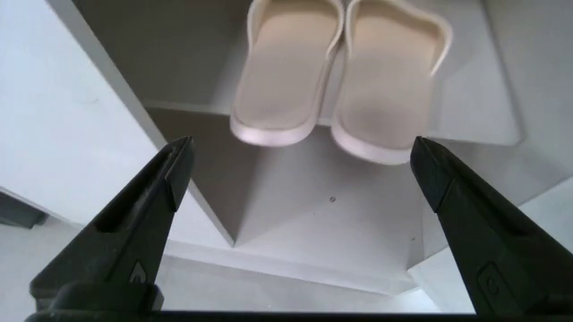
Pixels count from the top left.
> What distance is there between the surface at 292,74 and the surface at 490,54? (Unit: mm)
195
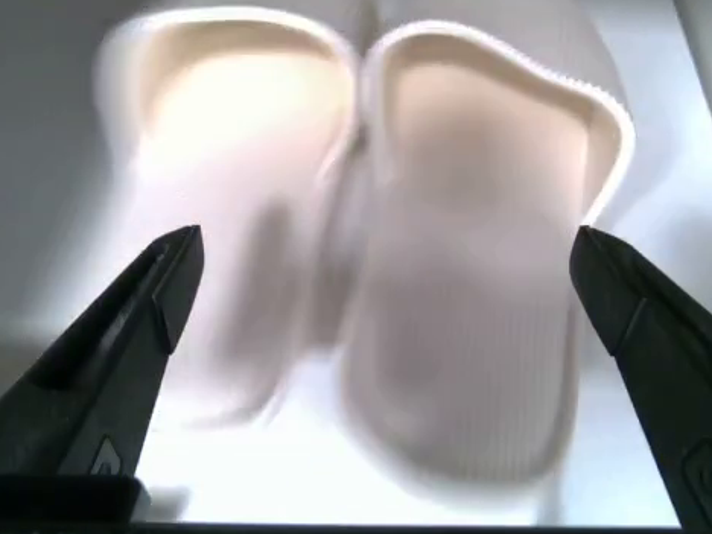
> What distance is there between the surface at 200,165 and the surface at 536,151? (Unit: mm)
126
